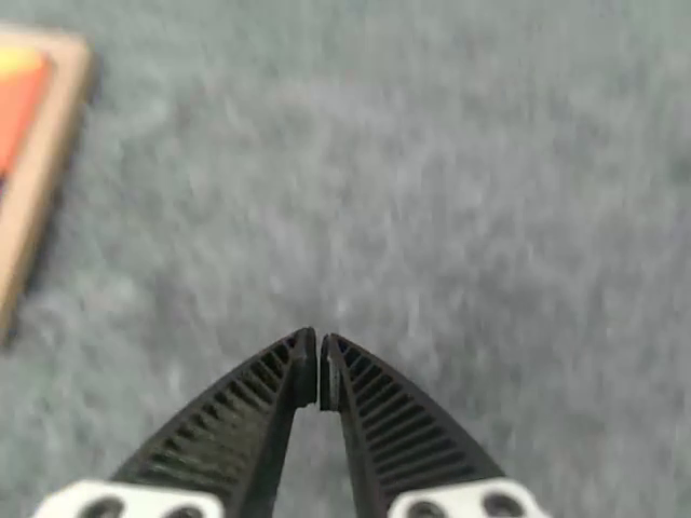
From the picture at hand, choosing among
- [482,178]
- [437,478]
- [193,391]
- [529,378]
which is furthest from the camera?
[482,178]

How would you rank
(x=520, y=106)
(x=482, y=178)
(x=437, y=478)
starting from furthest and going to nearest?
(x=520, y=106), (x=482, y=178), (x=437, y=478)

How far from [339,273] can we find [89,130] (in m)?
0.107

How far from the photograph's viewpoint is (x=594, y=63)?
9.73 inches

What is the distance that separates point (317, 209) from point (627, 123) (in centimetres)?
16.0

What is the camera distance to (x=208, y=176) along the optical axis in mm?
183

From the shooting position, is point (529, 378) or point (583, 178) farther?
point (583, 178)

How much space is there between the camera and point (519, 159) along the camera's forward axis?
0.213 metres

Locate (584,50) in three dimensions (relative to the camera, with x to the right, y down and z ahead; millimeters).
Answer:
(117, -107, 250)

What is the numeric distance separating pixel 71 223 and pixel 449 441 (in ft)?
0.475

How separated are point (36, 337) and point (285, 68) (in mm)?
139

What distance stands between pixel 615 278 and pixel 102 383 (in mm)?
191

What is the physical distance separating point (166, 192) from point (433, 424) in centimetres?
13.1

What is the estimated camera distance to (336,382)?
115mm

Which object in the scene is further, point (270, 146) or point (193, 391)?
point (270, 146)

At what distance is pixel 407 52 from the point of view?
0.745 feet

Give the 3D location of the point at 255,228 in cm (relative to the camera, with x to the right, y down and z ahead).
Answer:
(-3.7, -1.1, 17.8)

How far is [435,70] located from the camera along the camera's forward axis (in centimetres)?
22.5

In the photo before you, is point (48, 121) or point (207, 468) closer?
point (207, 468)

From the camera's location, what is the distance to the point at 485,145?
0.213 m

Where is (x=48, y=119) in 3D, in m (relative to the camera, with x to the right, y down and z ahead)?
(-0.108, -0.049, 0.171)

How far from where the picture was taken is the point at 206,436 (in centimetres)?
8.9

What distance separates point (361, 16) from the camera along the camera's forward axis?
0.231 metres
